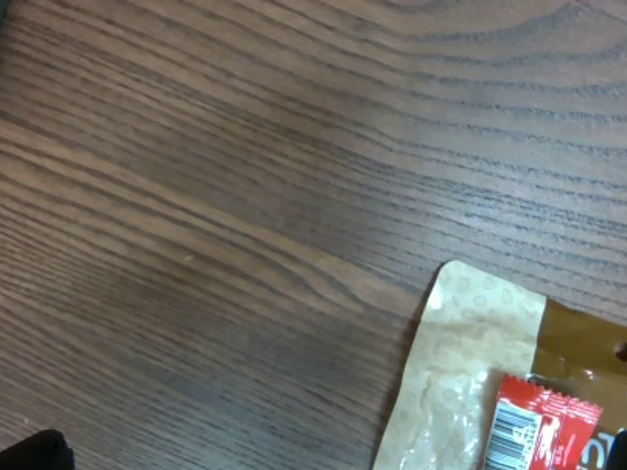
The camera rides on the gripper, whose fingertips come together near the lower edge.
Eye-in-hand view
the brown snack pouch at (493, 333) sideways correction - 0.062 m right
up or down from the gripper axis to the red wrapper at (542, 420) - down
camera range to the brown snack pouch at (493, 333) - 0.192 m
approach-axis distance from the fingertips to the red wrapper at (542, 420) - 0.063 m
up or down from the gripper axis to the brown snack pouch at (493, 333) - down
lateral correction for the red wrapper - right
